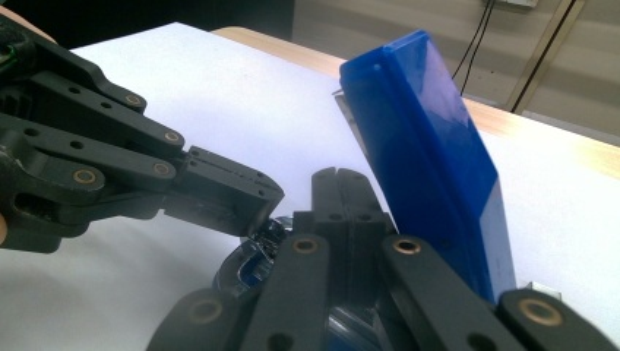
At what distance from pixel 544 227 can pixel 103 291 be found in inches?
9.29

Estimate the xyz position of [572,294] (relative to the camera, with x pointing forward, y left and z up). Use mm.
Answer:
(153, -128, -58)

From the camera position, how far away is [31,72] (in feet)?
0.337

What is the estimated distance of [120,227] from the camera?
0.168 meters

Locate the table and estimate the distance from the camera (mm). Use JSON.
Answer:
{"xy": [554, 138], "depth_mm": 302}

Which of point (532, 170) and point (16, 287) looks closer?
point (16, 287)

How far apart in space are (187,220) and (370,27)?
136.7 centimetres

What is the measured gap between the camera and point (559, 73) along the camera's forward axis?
1.095 meters

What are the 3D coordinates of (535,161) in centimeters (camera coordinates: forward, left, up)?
(23.4, -16.8, 1.0)

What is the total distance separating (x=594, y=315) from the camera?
0.146 meters

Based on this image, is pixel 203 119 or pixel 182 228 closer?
pixel 182 228

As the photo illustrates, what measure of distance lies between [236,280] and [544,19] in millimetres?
1334

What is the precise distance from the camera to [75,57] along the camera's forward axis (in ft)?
0.374

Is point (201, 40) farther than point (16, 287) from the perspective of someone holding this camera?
Yes

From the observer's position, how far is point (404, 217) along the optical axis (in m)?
0.075

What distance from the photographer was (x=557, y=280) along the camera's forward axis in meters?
0.159

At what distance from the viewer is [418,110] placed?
0.227 ft

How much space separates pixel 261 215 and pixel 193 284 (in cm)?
5.4
